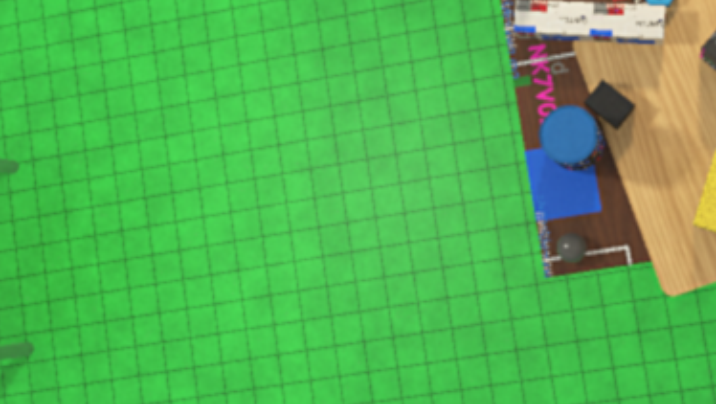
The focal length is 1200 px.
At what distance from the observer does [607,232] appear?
4.660 ft

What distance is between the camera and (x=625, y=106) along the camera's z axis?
138.6cm

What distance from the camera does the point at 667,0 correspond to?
54.77 inches

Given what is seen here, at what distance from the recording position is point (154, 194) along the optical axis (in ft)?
8.241
